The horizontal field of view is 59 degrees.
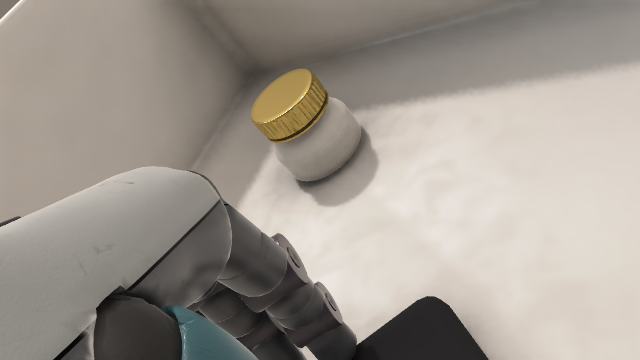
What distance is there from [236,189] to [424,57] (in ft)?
0.549

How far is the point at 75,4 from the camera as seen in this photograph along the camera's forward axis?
16.52 inches

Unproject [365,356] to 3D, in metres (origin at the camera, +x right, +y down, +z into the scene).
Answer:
(0.019, 0.073, 0.237)

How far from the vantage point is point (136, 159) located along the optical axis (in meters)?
0.450

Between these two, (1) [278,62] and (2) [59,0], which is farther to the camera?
(1) [278,62]

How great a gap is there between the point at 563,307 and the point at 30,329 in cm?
20.2

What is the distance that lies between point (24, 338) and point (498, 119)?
0.282m

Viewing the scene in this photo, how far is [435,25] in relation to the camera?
0.414 m

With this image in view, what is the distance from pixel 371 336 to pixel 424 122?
0.509 feet

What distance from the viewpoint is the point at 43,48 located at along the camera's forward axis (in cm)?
40.1

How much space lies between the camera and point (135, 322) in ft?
0.306

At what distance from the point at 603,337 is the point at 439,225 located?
9.8 cm

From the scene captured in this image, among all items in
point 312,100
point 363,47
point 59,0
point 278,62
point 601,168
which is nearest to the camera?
point 601,168

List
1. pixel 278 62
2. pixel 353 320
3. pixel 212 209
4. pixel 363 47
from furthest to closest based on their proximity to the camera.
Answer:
pixel 278 62
pixel 363 47
pixel 353 320
pixel 212 209

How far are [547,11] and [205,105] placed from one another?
28.7 centimetres

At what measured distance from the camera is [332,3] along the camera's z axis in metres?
0.439

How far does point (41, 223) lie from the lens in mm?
98

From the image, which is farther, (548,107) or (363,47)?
(363,47)

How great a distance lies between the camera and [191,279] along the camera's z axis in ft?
0.420

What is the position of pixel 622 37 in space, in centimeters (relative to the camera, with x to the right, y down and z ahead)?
(16.1, -7.6, 30.3)

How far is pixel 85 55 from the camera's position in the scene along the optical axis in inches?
16.67

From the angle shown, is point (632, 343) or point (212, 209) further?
point (632, 343)

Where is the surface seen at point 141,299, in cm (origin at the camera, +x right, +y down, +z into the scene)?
(-3.2, 2.1, 10.1)
